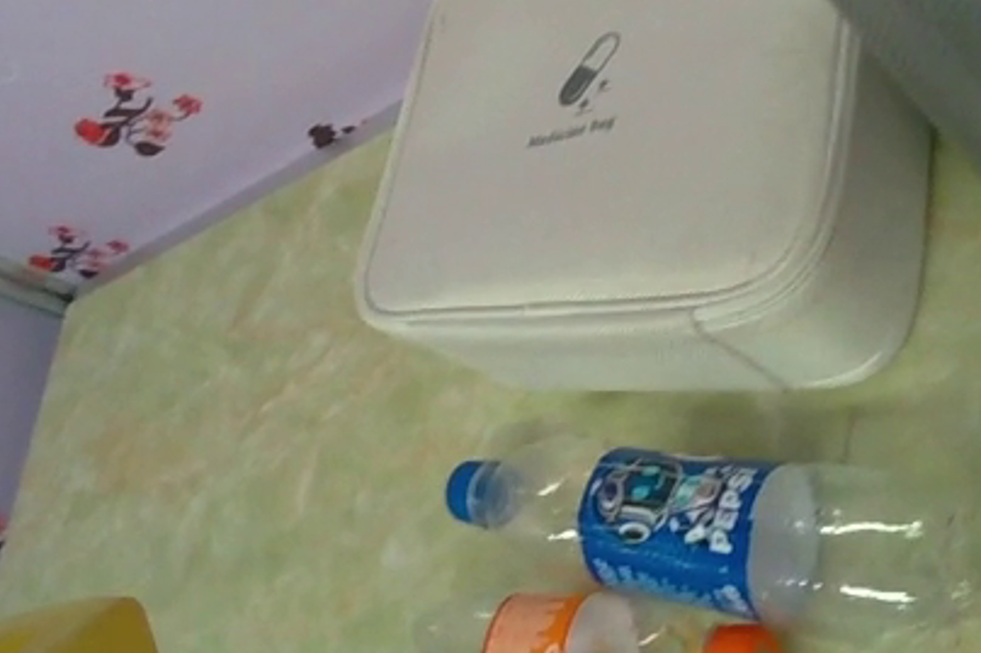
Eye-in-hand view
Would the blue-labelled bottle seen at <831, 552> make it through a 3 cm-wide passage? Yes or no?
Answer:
no
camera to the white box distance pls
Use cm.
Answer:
37.6 cm
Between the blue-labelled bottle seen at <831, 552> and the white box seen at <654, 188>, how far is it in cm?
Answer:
15.1 cm
